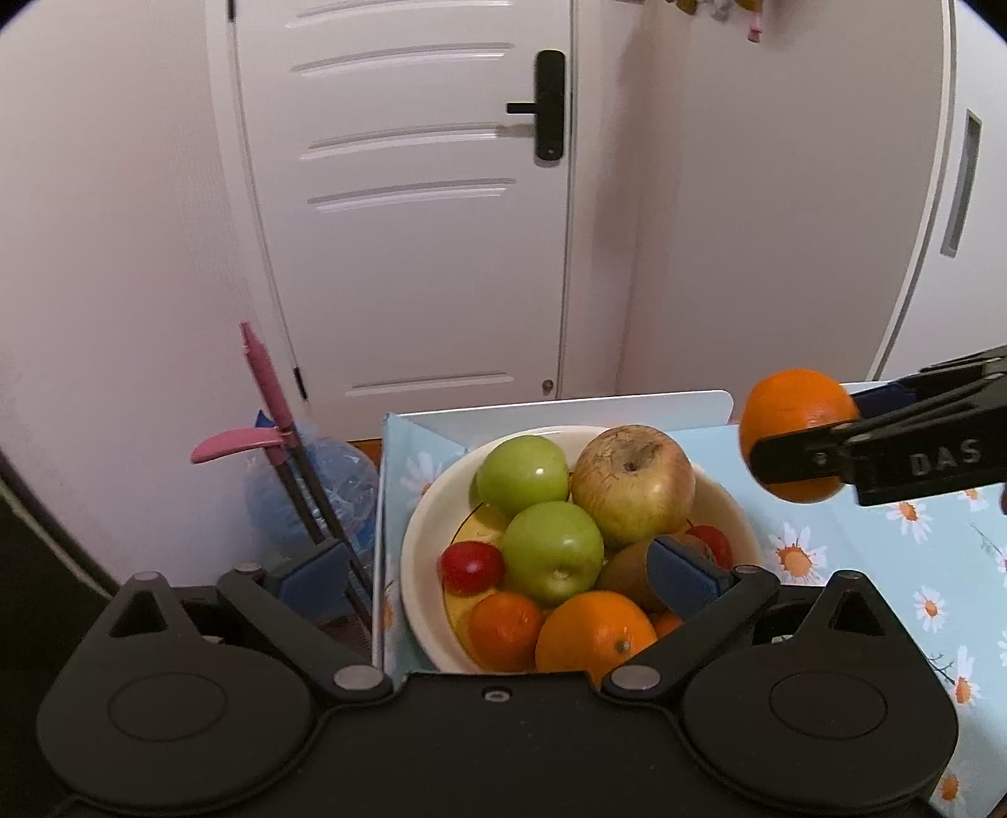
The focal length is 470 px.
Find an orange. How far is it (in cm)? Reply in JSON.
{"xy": [795, 399], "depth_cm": 16.3}
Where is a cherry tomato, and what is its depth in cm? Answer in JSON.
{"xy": [470, 566], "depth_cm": 24.1}
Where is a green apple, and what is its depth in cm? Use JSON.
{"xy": [554, 549], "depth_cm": 21.9}
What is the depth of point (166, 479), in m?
0.67
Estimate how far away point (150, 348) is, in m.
0.63
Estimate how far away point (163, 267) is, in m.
0.65
